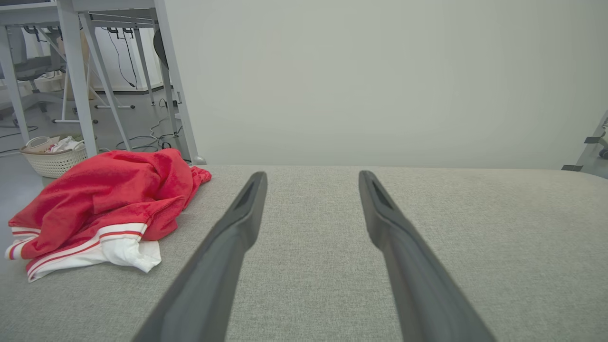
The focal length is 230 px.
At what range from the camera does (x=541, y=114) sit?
0.583 meters

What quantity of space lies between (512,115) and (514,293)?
56.4cm

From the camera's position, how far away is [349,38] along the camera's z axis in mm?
548

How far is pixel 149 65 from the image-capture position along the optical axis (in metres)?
2.369

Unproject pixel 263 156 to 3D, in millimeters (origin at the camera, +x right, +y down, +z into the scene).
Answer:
(-125, -22, 736)

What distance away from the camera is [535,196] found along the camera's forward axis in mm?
381

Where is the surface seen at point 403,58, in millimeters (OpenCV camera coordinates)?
(243, -257, 556)

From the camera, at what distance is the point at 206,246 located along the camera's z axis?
6.7cm

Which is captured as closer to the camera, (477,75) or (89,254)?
(89,254)

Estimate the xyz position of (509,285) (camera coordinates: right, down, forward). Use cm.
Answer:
(22.0, 13.0, 23.5)

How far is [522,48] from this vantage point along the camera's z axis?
1.686 ft

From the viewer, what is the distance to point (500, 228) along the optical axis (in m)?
0.308

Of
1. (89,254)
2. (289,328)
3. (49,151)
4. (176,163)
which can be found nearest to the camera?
(289,328)

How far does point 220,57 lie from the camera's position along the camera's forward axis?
60.3 centimetres

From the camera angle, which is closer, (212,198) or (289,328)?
(289,328)

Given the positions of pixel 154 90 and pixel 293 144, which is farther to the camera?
pixel 154 90

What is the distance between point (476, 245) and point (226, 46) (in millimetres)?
653

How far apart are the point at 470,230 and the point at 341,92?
434 millimetres

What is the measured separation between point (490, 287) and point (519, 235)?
116mm

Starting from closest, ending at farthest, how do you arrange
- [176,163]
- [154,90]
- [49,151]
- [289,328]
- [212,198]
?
[289,328], [176,163], [212,198], [49,151], [154,90]

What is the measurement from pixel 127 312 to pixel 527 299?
39.7 centimetres

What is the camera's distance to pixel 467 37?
51.8cm

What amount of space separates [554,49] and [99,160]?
0.916 meters
